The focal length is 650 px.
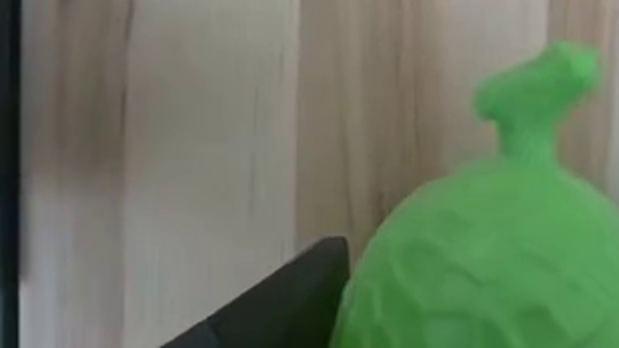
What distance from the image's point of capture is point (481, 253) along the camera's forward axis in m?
0.075

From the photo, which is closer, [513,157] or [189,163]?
[513,157]

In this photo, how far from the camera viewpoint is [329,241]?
0.104 meters

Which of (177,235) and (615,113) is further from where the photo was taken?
(177,235)

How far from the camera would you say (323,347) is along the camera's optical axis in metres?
0.086

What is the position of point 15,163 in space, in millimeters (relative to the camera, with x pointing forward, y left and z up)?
(119, 48, 2)

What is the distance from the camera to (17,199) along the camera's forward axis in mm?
120

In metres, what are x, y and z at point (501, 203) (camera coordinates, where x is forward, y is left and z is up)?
(0.079, -0.024, -0.004)

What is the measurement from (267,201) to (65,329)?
4.2cm

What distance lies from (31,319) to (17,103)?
0.121 feet

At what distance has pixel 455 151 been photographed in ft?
0.320

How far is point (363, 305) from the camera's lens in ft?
0.264

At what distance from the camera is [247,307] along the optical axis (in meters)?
0.080

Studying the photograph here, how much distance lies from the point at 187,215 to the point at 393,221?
0.040 metres

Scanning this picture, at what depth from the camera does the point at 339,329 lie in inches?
3.26

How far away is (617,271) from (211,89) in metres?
0.067

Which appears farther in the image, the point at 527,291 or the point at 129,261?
the point at 129,261

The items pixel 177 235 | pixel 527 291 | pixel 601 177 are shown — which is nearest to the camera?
pixel 527 291

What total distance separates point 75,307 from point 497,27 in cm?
8.4

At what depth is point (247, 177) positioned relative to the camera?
0.108 meters

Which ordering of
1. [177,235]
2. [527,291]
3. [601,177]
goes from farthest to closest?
1. [177,235]
2. [601,177]
3. [527,291]

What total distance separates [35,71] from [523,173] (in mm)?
82

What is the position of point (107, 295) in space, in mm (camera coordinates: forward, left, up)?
(117, 33, -20)
